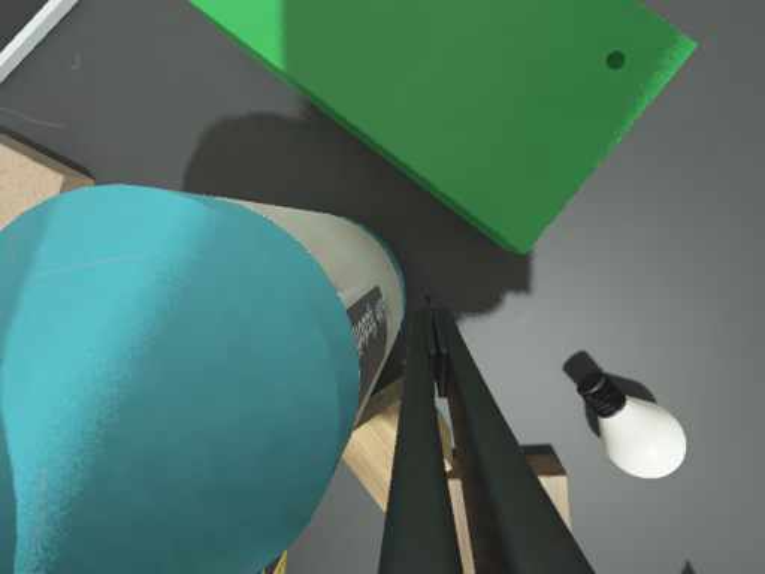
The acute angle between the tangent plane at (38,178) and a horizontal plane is 0 deg.
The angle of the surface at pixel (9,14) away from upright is 90 deg.
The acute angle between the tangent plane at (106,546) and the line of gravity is 33 deg.
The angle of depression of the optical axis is 79 deg.
